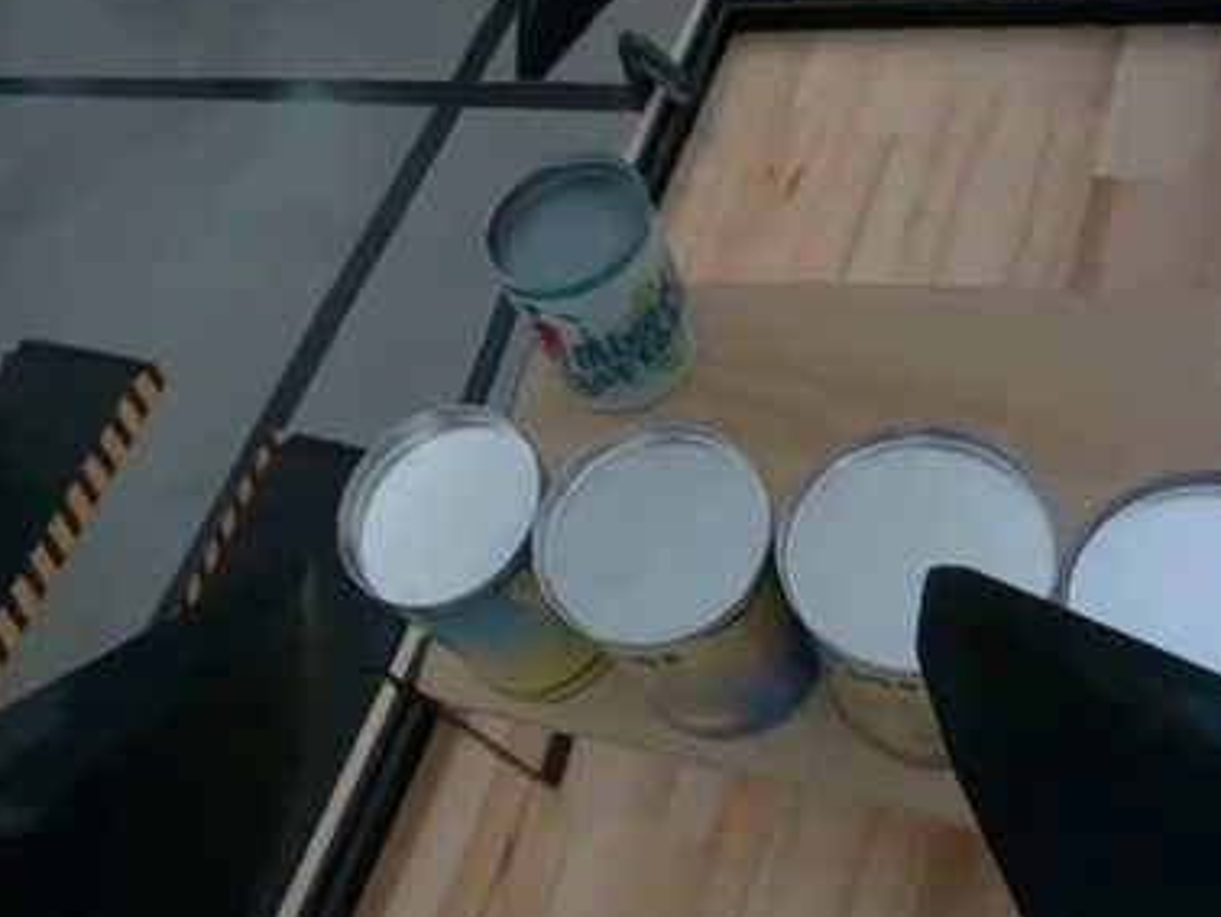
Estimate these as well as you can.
Give the true size of the small metal can near [574, 241] along its longest axis.
A) 0.061 m B) 0.175 m C) 0.036 m D) 0.103 m
Answer: D)
What's the small metal can near [574, 241]'s width?
A) 0.076 m B) 0.054 m
Answer: B)
What's the camera depth reading for the small metal can near [574, 241]?
A) 0.369 m B) 0.770 m
Answer: A)
